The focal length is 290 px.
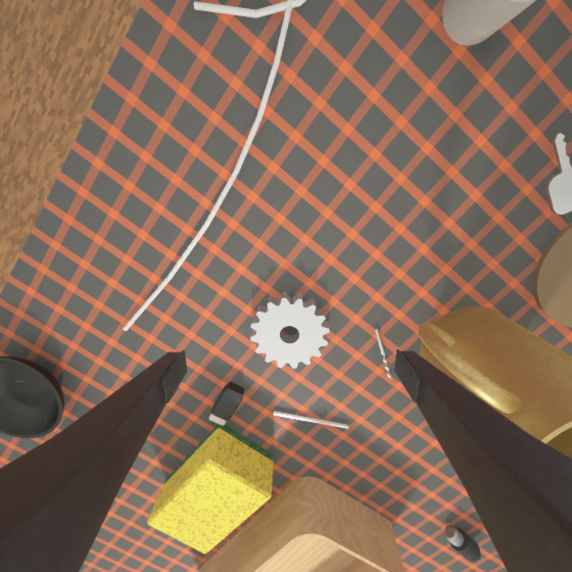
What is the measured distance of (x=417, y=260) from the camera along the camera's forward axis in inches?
8.20

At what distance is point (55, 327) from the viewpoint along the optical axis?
0.23 metres

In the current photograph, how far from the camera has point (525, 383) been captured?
5.67 inches

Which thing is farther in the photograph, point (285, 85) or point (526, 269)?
point (526, 269)

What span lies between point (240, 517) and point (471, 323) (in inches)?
9.51

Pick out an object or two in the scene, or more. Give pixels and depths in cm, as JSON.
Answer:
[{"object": "plug", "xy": [227, 403], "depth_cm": 24.0}, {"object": "key", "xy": [561, 180], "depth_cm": 18.6}, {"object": "gear", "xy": [294, 342], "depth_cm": 21.8}, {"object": "mug", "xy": [509, 367], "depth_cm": 15.6}, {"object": "sponge", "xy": [213, 489], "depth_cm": 23.2}]

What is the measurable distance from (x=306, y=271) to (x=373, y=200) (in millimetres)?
67

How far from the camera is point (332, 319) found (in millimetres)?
225

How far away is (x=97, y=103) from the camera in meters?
0.18

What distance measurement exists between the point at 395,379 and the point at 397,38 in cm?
23.7

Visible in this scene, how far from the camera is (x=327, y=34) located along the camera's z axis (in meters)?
0.17

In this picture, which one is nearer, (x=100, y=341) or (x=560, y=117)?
(x=560, y=117)

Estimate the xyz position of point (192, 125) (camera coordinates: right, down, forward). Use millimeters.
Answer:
(-60, -103, 183)

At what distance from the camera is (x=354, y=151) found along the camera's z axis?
0.610 feet

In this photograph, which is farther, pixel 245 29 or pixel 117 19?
pixel 117 19

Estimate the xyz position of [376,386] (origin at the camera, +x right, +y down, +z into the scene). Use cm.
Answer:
(7.7, 8.6, 24.4)

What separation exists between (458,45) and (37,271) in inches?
12.62

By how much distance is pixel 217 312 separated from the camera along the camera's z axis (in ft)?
0.74
